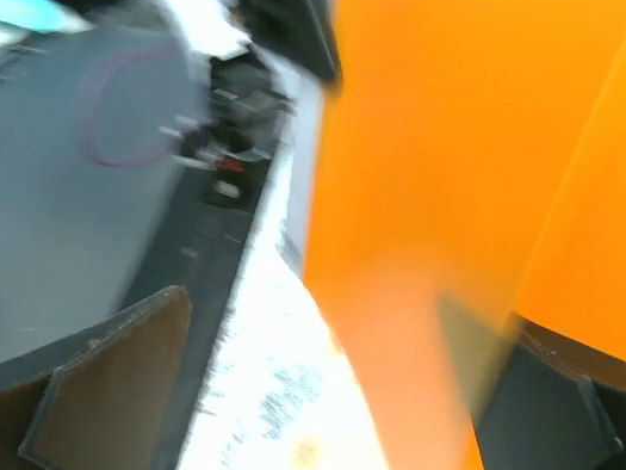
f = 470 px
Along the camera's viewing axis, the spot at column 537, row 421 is 87mm out.
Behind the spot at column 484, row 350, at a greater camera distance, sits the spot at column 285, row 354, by 358mm.
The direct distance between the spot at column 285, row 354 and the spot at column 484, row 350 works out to 376mm.
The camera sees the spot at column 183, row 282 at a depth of 523mm.
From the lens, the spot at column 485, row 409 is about 115mm away.
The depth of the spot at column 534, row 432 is 88mm.
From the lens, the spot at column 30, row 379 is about 76mm away.
